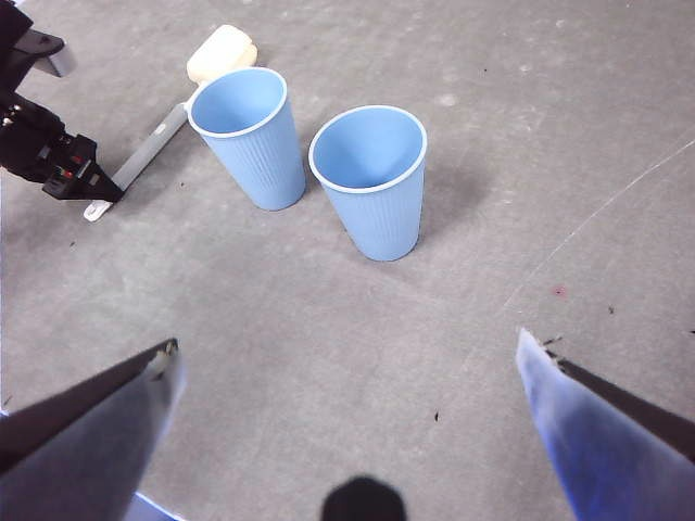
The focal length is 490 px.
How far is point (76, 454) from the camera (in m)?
0.085
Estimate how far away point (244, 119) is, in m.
0.437
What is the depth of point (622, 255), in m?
0.371
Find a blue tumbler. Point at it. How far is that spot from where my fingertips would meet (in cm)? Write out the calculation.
Where the fingertips would meet: pixel (355, 353), depth ≈ 13.4 cm
Blue tumbler: pixel (240, 111), depth ≈ 43.0 cm
Forward = object depth - fingertip depth = 43.0 - 13.4 = 29.6 cm
Right of the fingertips ≈ -10.1 cm
Down from the fingertips ≈ -15.5 cm
Distance = √(forward² + right² + down²) = √(29.6² + (-10.1)² + (-15.5)²) = 34.9 cm
